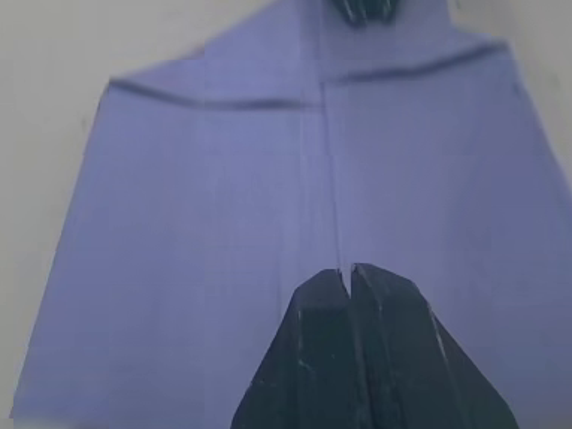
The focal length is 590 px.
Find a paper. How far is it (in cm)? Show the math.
Position in the image: (308, 145)
Opposite edges: (20, 379), (546, 145)
Apparent size = sqrt((546 - 20)^2 + (379 - 145)^2) = 576 px
Real size ≈ 10.9 cm
Depth = focal length * real size / apparent size = 590 * 10.9 / 576 = 11.2 cm
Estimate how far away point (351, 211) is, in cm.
11.5
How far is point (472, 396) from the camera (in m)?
0.065
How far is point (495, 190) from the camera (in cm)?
11.3
